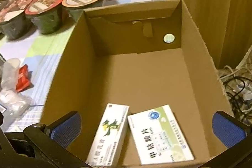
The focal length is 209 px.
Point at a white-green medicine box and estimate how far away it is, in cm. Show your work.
Pixel: (162, 137)
Edges: (135, 146), (181, 131)
Apparent size = √((181 - 135)² + (146 - 131)²) = 48 px
Real size ≈ 6.9 cm
Depth = focal length × real size / apparent size = 209 × 6.9 / 48 = 30.0 cm
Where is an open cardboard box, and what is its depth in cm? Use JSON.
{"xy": [62, 82], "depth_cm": 27.6}
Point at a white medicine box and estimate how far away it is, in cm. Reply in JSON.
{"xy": [109, 134], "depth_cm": 29.1}
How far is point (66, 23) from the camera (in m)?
0.615
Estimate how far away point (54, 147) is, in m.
0.068
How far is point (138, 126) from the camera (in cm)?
30.1
